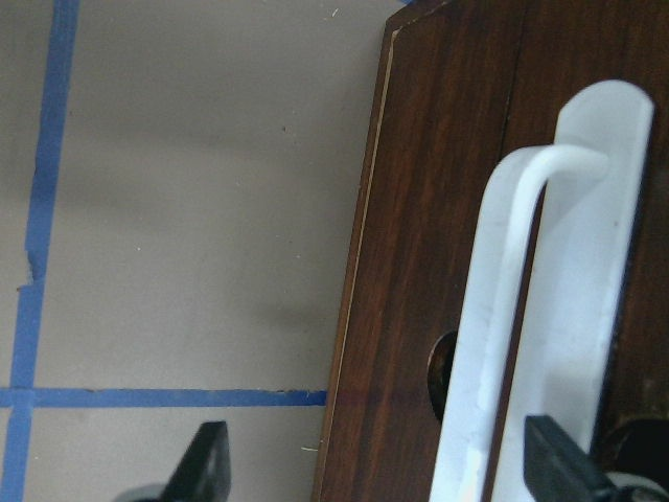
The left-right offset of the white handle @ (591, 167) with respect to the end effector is 5.6 centimetres right.
